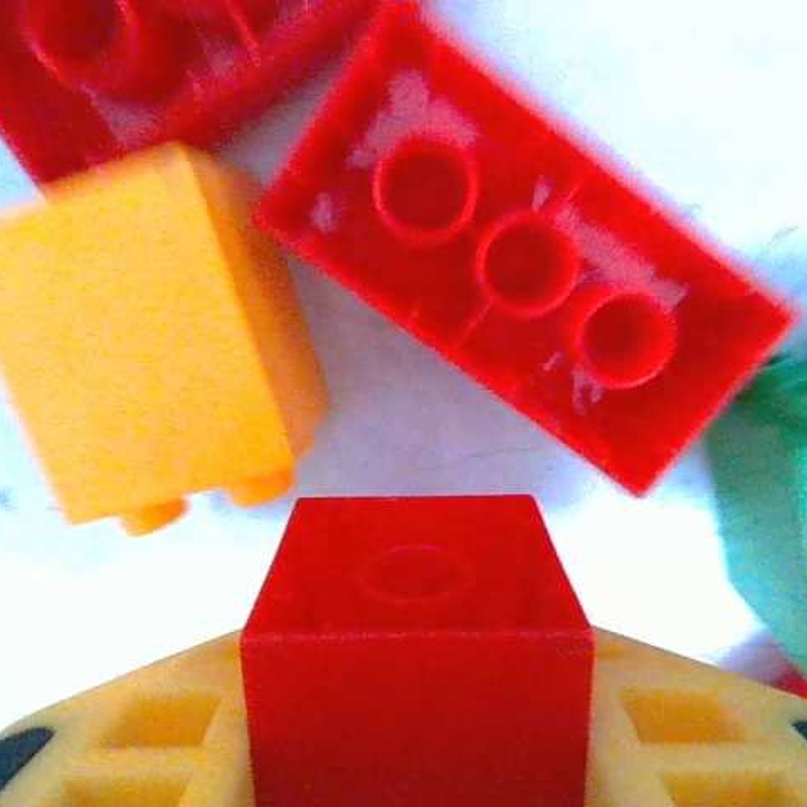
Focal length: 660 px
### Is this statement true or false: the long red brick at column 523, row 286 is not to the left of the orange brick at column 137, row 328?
true

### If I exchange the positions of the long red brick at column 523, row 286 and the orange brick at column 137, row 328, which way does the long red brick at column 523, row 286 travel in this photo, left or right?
left

